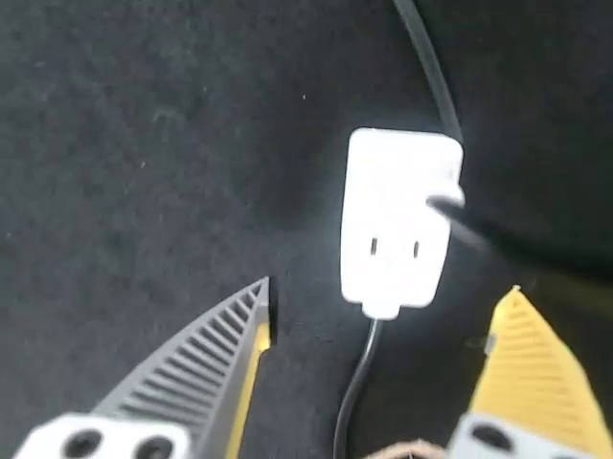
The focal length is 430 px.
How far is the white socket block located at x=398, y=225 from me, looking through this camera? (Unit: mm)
122 millimeters

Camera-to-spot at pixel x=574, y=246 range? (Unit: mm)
142 millimeters

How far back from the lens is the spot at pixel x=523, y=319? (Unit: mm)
110 millimeters

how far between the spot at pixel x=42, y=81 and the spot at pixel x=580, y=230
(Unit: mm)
175 millimeters

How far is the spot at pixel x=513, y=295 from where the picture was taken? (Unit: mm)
121 millimeters

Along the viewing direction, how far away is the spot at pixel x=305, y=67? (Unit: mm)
130 millimeters

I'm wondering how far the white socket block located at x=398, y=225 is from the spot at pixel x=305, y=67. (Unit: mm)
54 millimeters

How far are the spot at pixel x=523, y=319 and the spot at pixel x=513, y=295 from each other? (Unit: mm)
12 millimeters

